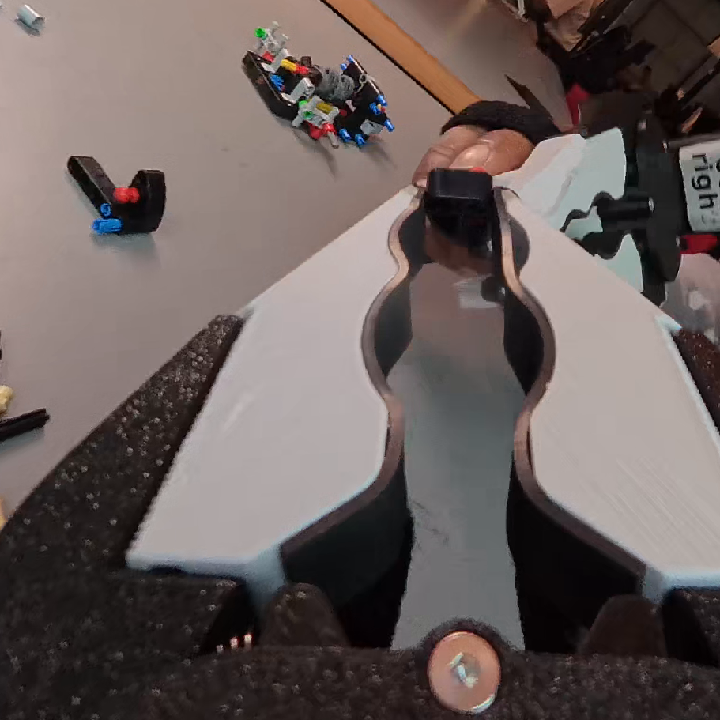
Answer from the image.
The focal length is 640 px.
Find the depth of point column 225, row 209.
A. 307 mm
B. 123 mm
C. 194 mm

A. 307 mm

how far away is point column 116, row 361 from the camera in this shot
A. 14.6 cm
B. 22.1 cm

B. 22.1 cm

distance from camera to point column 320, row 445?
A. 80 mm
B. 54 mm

A. 80 mm

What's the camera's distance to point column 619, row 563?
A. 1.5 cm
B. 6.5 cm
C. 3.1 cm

B. 6.5 cm

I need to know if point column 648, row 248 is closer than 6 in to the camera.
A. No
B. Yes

A. No

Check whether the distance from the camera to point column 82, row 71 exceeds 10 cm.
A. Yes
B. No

A. Yes

